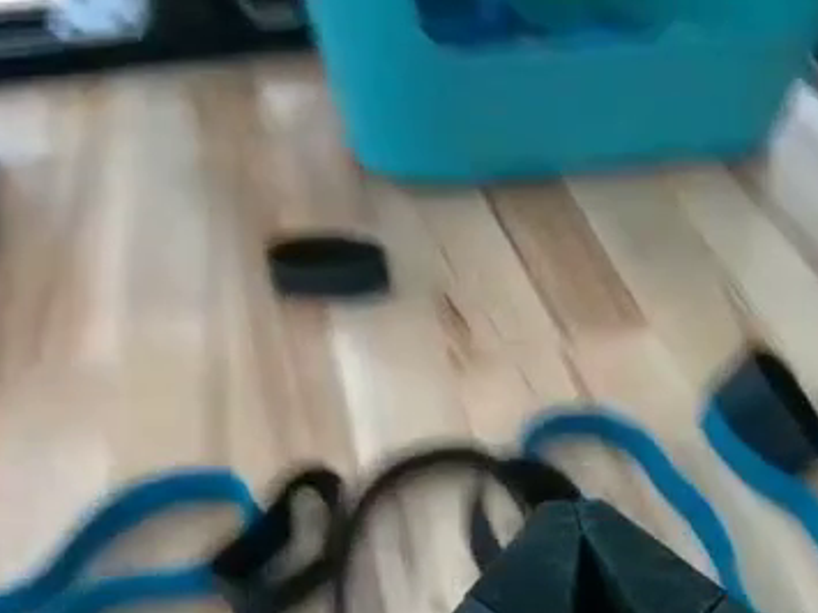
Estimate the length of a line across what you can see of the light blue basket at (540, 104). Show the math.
Physical size: about 22.9 cm
Opposite edges: (330, 84), (789, 84)
Size in pixels = 789 - 330 = 459 px
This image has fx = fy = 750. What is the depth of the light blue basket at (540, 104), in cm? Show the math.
Depth = focal length * physical size / size in pixels = 750 * 22.9 / 459 = 37.4 cm
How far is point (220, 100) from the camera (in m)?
0.446
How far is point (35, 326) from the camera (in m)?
0.317
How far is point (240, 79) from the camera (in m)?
0.464
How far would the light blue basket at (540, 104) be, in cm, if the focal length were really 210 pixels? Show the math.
Depth = focal length * physical size / size in pixels = 210 * 22.9 / 459 = 10.5 cm
